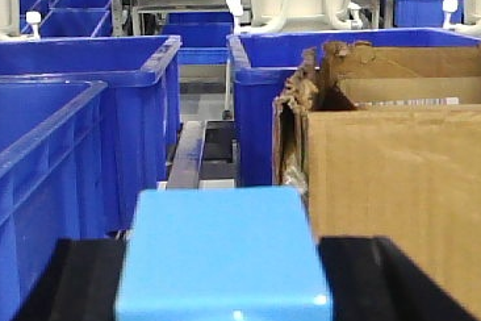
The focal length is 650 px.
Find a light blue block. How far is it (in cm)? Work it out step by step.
Location: (224, 308)
Edges: (116, 316), (331, 316)
Span in pixels = 331 - 116 = 215 px
Actual span ≈ 2.8 cm
Distance = focal length · actual span / span in pixels = 650 · 2.8 / 215 = 8.5 cm
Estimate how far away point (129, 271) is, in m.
0.090
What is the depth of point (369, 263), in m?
0.101
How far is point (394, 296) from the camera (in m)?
0.093
